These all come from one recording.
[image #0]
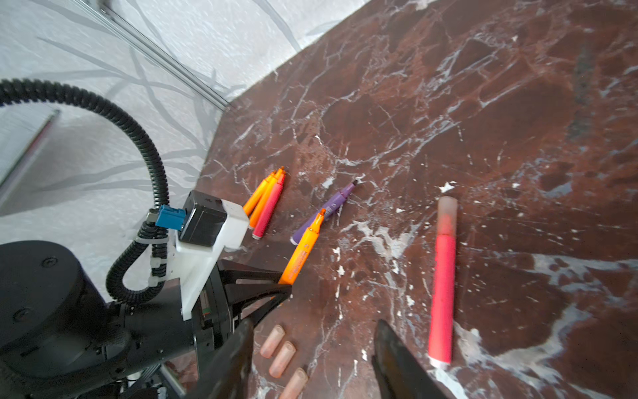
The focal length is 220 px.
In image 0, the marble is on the right.
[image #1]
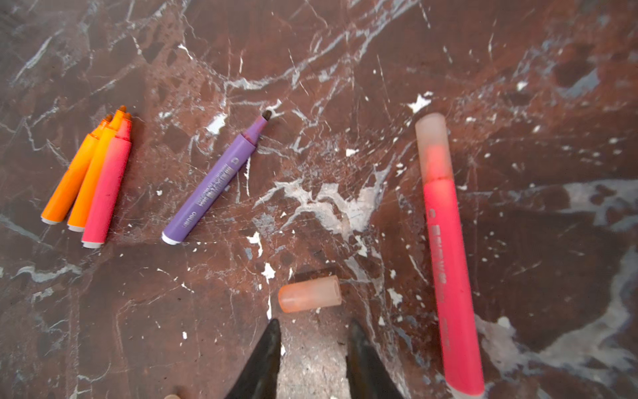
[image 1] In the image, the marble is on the left.
